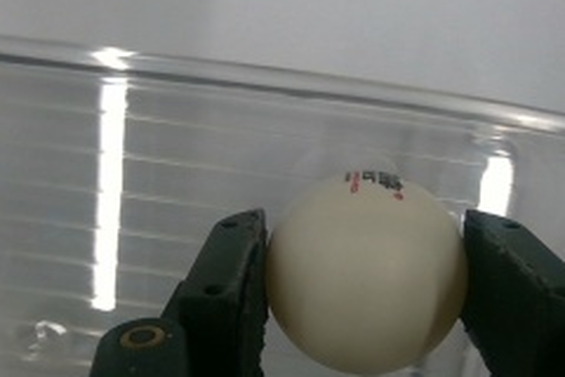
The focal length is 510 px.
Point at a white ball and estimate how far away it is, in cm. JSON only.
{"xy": [366, 276], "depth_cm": 7.4}
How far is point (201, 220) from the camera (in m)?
0.14
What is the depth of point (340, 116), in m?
0.14
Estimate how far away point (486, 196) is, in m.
0.14
